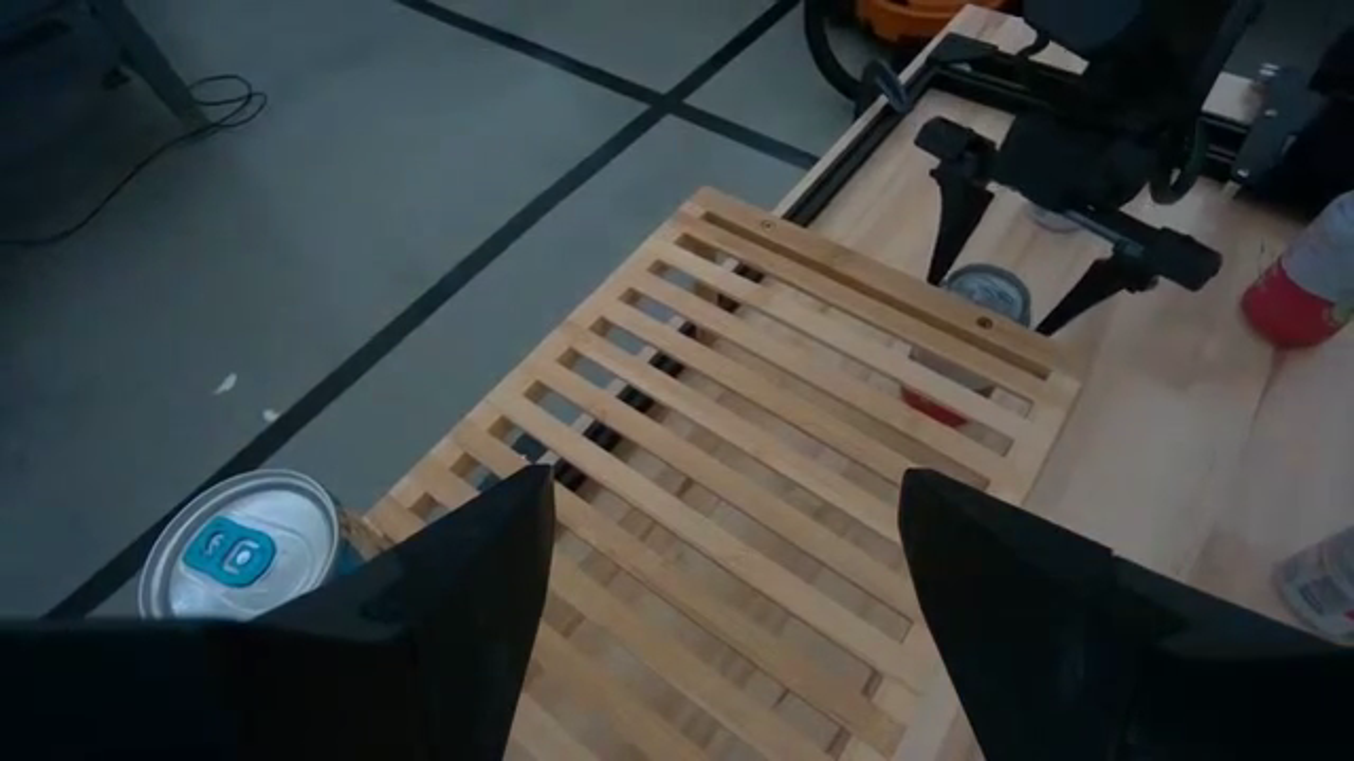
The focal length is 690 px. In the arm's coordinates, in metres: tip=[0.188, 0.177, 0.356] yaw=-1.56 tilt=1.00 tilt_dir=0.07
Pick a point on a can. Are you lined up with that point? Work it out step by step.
Can: at (246, 550)
Going straight down, the gripper lands at: (755, 743)
Offset right in the picture ≈ -0.134 m
Offset up in the picture ≈ 0.024 m
Picture right, in the arm's axes = (cos(yaw), sin(yaw)) = (cos(-1.56), sin(-1.56)) = (0.011, -1.000)
Picture up, in the arm's axes = (-sin(yaw), cos(yaw)) = (1.000, 0.011)
Move = offset right × picture right + offset up × picture up = -0.134 × (0.011, -1.000) + 0.024 × (1.000, 0.011) = (0.023, 0.134) m
Goal = tip + move = (0.188, 0.177) + (0.023, 0.134) = (0.211, 0.311) m
Length of the move = √(0.023² + 0.134²) = 0.136 m
Lined up (within 0.02 m)? 0.136 ≥ 0.02, so no
